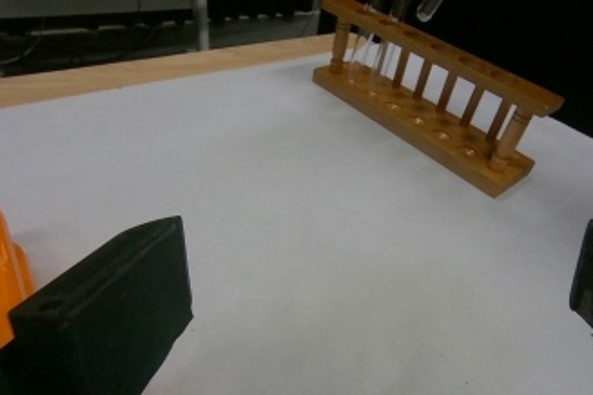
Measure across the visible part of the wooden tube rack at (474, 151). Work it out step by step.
Actual size ≈ 8.9 cm
Edge pixels: (402, 137), (446, 44)
Apparent size = √((446 − 402)² + (137 − 44)²) = 103 px
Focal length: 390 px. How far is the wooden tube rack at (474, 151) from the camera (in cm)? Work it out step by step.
Distance = focal length × actual size ÷ apparent size = 390 × 8.9 ÷ 103 = 33.7 cm
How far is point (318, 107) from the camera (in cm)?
39.9
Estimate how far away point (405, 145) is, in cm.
37.3
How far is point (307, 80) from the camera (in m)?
0.442
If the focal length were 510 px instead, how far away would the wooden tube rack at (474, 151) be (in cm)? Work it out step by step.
Distance = focal length × actual size ÷ apparent size = 510 × 8.9 ÷ 103 = 44.1 cm
